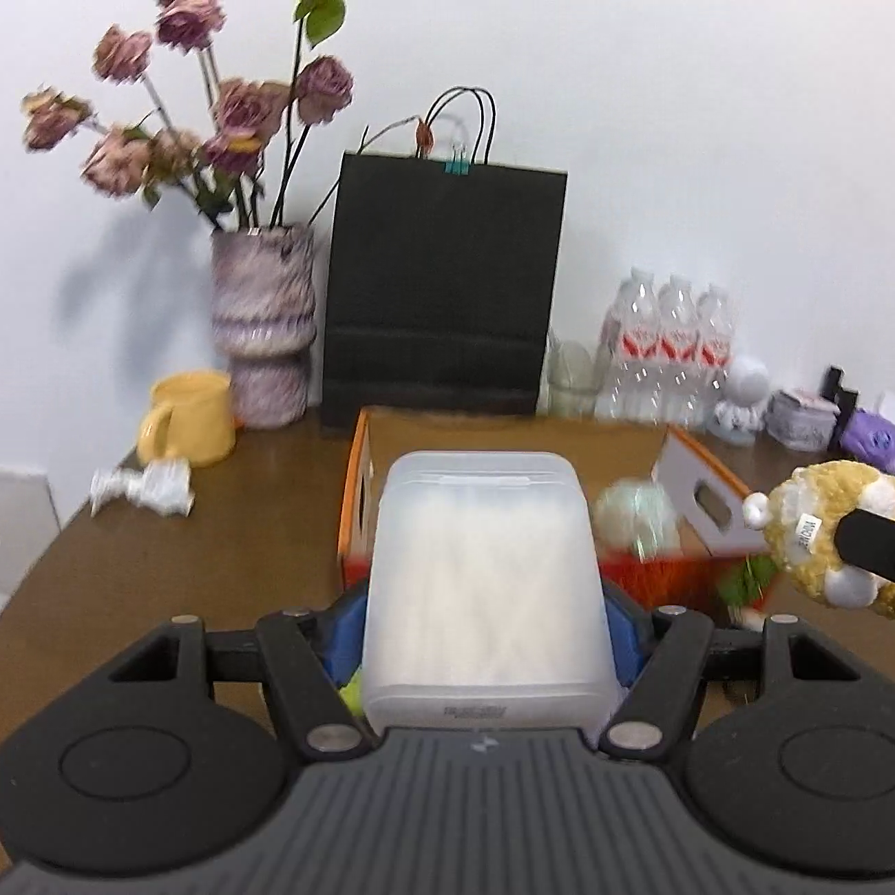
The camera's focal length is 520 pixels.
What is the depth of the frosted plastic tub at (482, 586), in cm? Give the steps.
True span ≈ 5.6 cm
Edges: (368, 589), (604, 598)
Apparent span = √((604 - 368)² + (598 - 589)²) = 236 px
Distance from the camera = focal length × true span / apparent span = 520 × 5.6 / 236 = 12.3 cm
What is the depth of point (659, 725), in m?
0.06
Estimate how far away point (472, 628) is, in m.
0.11
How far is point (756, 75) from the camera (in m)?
0.54
